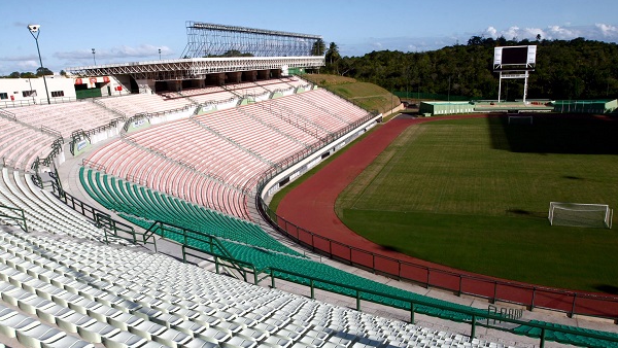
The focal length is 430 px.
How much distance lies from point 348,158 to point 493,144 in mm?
16490

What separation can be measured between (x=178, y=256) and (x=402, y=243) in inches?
492

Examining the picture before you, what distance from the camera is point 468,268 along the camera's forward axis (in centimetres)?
1943

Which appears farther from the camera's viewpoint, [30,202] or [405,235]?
[405,235]

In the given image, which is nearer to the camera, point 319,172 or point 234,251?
point 234,251

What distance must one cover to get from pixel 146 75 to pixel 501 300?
1600 inches

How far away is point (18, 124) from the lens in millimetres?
27582

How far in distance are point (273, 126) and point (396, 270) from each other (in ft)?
99.2

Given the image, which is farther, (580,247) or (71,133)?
(71,133)

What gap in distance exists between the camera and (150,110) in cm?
3990

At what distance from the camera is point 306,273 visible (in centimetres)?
1462

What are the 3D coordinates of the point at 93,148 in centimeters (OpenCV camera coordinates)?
(-1330, -156, 2674)

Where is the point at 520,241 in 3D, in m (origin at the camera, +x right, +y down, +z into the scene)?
(10.74, 3.42, 21.95)

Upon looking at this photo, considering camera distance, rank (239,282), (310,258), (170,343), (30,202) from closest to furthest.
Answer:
(170,343)
(239,282)
(30,202)
(310,258)

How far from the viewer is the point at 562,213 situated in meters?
24.9

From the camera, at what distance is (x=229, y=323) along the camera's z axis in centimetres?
724

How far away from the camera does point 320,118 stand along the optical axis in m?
56.8

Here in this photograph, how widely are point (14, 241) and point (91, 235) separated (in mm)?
3176

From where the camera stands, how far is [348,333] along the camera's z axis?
779cm

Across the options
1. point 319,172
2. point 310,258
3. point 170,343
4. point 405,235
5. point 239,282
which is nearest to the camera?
point 170,343

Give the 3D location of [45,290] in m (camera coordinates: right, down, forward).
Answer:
(-4.54, 2.02, 7.49)

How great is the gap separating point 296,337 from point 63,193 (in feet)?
46.3

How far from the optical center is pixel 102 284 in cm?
826
